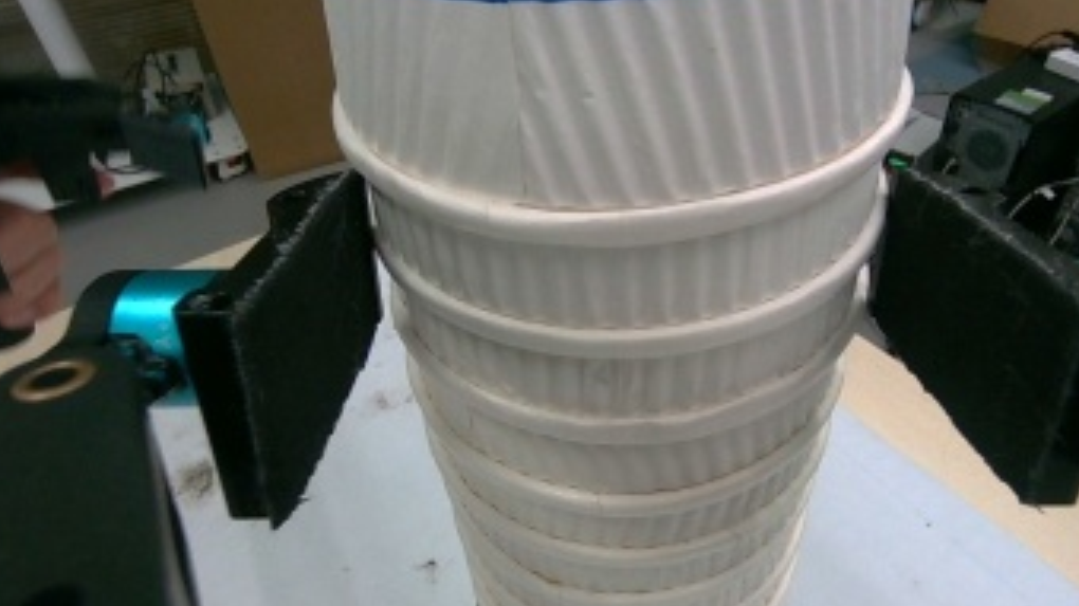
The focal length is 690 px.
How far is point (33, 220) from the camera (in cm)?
28.8
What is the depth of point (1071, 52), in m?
1.406
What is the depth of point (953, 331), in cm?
9.0
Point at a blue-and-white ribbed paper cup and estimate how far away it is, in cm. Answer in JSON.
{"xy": [620, 33], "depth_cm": 5.7}
